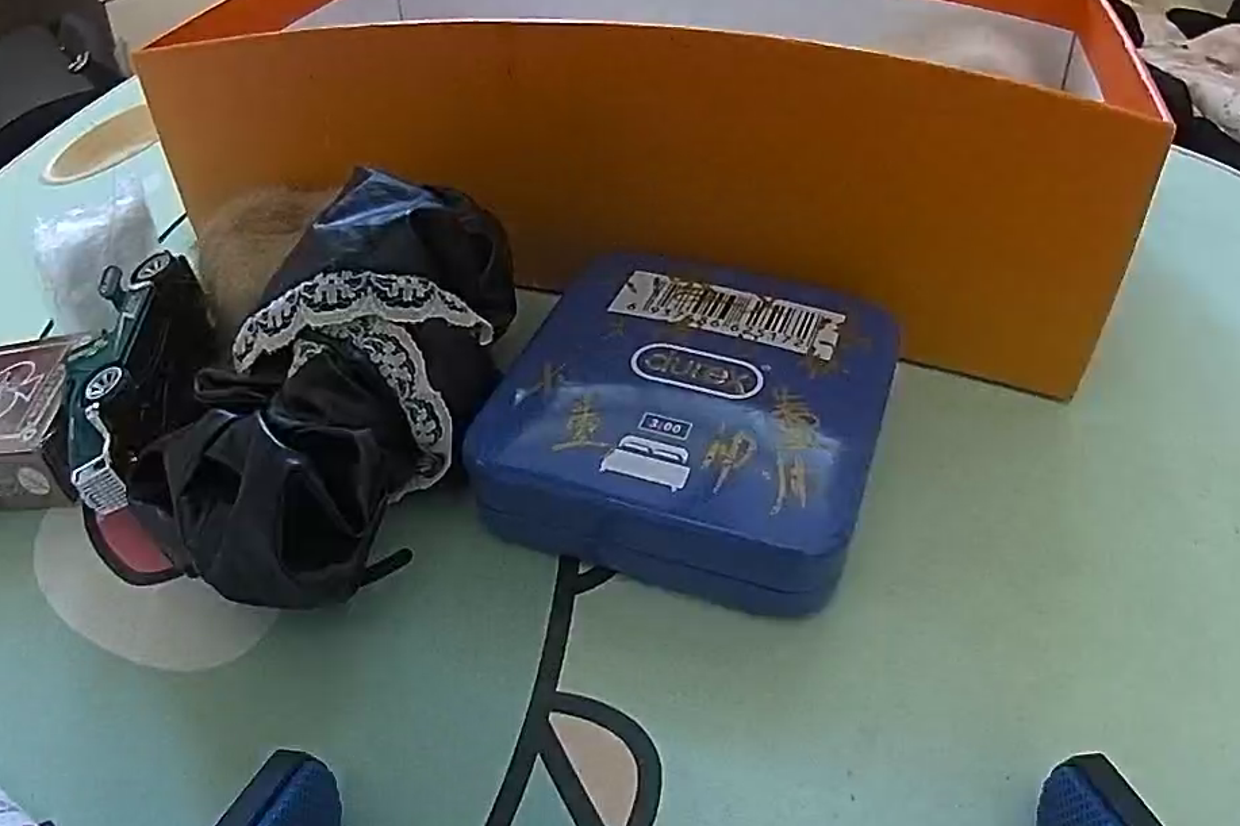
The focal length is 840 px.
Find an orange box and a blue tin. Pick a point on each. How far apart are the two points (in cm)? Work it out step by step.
Orange box: pixel (693, 87), depth ~ 12.7 cm
Blue tin: pixel (686, 429), depth ~ 12.9 cm
Offset in the image plane ~ 5.9 cm
Depth offset = 12.9 - 12.7 = 0.2 cm
Straight-line distance = sqrt(offset in the image plane**2 + depth offset**2) = sqrt(5.9**2 + 0.2**2) = 5.9 cm
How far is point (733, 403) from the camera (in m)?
0.13
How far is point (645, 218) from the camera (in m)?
0.15
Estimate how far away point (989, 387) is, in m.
0.17
